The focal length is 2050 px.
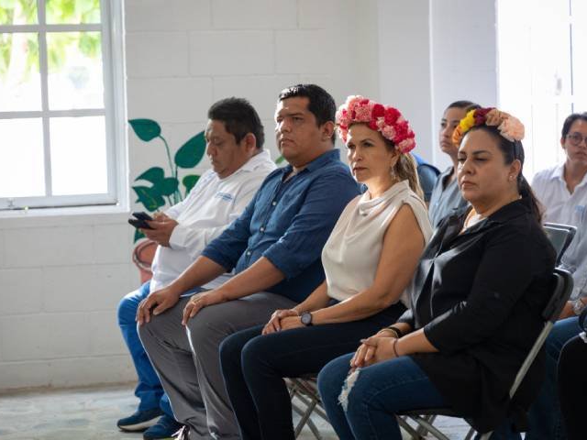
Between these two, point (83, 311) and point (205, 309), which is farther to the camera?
point (83, 311)

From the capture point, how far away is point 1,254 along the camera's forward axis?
10.4 metres

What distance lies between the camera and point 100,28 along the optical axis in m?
10.7

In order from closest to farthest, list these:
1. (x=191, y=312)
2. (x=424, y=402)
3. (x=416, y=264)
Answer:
(x=424, y=402) → (x=416, y=264) → (x=191, y=312)

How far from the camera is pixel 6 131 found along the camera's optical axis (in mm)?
10762

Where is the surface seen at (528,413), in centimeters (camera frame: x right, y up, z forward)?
(74, -61, 640)

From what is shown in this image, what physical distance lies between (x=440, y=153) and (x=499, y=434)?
4.80 meters

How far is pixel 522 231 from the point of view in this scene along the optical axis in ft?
16.8

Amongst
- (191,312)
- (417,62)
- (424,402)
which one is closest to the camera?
(424,402)

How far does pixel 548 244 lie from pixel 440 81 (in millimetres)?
5108

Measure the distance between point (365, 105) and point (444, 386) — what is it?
153 centimetres

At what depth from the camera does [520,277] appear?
16.6ft

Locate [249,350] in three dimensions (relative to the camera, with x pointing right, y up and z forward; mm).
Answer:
(-134, -393, 6156)

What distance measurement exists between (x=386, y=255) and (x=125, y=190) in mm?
4925

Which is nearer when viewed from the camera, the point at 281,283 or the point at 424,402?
the point at 424,402

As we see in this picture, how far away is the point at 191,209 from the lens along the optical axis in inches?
338

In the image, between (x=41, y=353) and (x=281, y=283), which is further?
(x=41, y=353)

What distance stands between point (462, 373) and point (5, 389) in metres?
5.73

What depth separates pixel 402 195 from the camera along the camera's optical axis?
618 cm

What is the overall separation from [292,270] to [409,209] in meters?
0.92

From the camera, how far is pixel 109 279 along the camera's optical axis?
34.5 feet

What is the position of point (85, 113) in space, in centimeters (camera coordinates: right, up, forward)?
(-110, 56, 1079)

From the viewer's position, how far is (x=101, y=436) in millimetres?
8397
